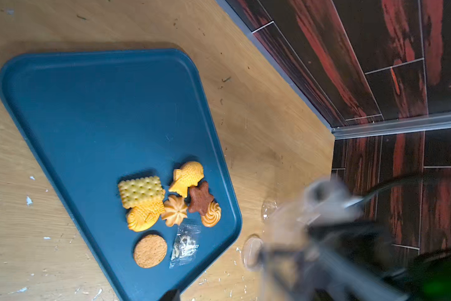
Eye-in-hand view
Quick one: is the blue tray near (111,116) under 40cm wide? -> Yes.
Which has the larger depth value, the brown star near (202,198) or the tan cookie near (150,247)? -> The brown star, it's more distant.
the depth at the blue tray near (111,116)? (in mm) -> 251mm.
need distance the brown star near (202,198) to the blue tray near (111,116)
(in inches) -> That's roughly 6.2in.
